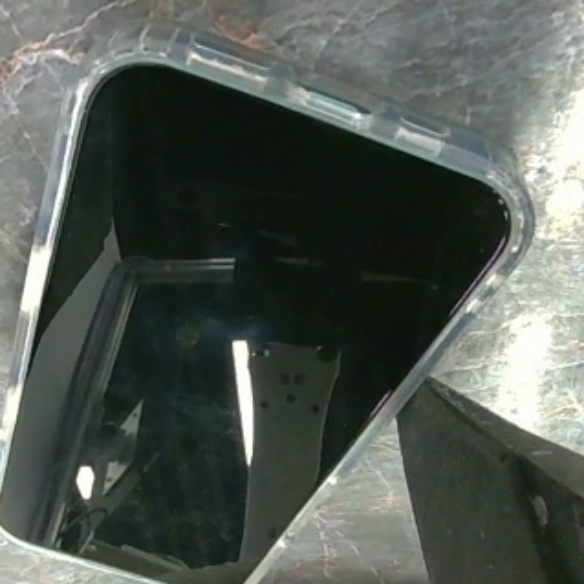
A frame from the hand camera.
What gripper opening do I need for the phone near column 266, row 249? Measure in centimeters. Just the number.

7.7

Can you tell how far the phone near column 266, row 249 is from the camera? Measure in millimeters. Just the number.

126

